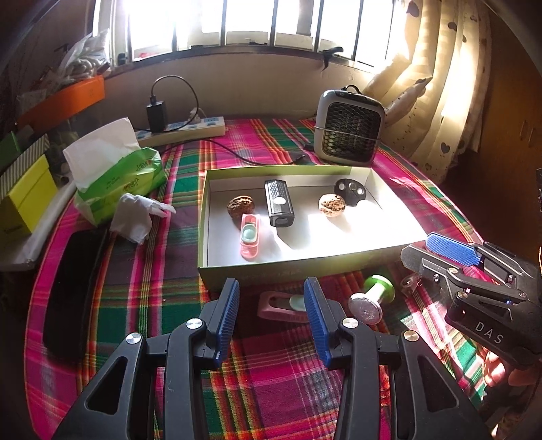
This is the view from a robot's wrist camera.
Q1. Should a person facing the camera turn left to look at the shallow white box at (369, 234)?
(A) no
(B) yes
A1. (B) yes

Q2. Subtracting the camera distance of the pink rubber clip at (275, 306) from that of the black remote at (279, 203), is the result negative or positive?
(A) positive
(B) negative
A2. (A) positive

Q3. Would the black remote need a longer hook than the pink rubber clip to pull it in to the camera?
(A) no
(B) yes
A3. (B) yes

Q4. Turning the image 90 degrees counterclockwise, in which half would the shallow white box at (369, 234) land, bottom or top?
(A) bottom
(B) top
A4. (B) top

